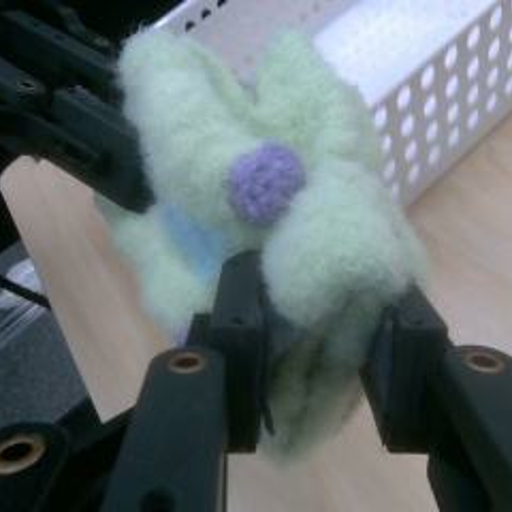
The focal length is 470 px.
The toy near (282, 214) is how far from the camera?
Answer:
Maybe 84 mm.
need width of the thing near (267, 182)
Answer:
Looks like 15 mm.
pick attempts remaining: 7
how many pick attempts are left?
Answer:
7 pick attempts
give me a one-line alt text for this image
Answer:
Black robot grippers hold a fuzzy pale green soft toy near a white basket.
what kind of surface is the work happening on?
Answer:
a light wood tabletop
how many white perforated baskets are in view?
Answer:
There is one white perforated basket.
